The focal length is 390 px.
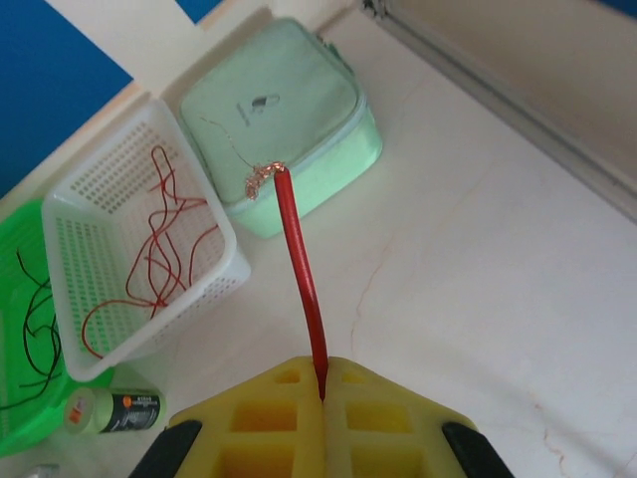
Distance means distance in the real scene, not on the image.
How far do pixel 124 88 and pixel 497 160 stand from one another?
1.787 feet

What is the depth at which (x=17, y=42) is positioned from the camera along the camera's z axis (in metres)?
0.497

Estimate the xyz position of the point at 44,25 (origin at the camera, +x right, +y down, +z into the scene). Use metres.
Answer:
(-0.349, -0.274, 0.497)

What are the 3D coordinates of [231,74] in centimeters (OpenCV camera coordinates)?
(-12.2, -23.6, 55.8)

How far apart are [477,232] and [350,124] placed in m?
0.184

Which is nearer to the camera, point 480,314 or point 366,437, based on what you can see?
point 366,437

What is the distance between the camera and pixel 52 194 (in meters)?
0.617

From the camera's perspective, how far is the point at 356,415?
72 mm

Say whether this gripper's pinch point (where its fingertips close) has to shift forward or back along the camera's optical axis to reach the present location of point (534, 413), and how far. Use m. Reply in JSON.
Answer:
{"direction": "forward", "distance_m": 0.253}

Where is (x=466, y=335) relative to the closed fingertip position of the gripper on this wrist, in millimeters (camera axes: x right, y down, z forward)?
(150, 63, 299)

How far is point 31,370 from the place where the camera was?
63.2 cm

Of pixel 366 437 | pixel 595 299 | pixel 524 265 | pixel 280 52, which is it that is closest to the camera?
pixel 366 437

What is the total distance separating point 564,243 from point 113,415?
1.697ft

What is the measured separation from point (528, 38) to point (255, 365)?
1.601ft

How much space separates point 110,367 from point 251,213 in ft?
1.043

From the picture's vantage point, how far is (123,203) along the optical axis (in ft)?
2.220

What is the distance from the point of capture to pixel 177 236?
1.975ft

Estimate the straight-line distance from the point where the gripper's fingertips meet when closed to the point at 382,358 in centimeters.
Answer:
34.5

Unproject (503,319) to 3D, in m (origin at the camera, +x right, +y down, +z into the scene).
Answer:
(0.184, 0.079, 0.385)

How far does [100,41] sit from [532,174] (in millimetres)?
585

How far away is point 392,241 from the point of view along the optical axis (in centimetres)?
46.2

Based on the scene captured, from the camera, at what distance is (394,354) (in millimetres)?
416

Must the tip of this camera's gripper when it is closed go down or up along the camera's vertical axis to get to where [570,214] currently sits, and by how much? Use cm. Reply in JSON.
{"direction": "up", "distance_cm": 5.8}

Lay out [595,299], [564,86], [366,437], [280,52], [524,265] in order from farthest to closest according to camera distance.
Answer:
[280,52] → [564,86] → [524,265] → [595,299] → [366,437]

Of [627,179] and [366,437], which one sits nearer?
[366,437]

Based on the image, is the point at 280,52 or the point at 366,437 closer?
the point at 366,437

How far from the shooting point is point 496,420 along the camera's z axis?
0.357 metres
